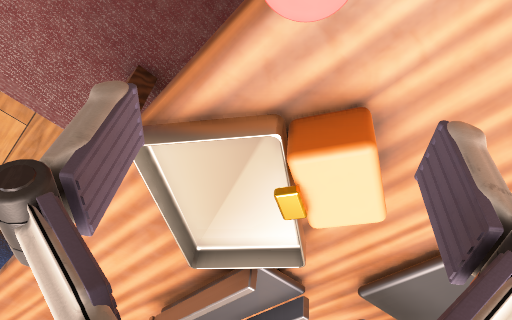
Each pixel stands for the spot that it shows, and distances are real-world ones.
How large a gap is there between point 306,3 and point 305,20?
0.011 meters

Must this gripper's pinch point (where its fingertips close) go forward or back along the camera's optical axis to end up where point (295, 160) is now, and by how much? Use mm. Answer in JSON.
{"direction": "forward", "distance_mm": 177}

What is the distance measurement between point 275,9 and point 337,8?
3.8 cm

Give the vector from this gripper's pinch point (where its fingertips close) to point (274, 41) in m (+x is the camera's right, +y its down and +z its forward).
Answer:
(0.005, -0.079, 0.168)

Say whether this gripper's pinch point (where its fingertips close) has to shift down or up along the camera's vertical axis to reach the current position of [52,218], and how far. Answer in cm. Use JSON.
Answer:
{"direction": "down", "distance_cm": 2.3}

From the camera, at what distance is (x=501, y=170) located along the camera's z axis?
14.50 inches

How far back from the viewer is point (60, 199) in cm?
10.1

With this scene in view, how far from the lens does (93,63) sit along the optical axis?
4.155 feet

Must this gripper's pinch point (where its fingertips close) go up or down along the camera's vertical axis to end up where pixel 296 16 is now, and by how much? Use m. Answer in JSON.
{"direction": "up", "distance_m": 0.081}

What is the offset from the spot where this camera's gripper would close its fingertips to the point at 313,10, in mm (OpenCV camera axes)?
(27, -83, 115)

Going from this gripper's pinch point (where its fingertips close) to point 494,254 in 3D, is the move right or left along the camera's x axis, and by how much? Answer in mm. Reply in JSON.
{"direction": "right", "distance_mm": 49}

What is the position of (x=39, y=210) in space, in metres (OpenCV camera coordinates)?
(-0.050, 0.012, 0.094)

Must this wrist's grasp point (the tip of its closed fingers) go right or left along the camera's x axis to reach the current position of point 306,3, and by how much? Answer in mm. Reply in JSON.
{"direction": "right", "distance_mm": 22}

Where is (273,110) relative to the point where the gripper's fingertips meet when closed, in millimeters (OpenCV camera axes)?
(6, -33, 212)

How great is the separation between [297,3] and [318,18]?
0.017m

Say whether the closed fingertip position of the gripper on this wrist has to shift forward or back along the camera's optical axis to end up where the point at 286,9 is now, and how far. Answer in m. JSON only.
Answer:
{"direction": "forward", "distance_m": 0.117}

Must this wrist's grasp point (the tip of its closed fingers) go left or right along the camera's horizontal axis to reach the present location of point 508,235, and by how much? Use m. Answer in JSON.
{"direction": "right", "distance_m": 0.051}

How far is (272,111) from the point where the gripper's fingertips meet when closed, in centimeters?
21.5

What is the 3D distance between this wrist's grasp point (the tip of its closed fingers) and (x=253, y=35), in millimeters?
187

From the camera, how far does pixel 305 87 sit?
1.078 feet
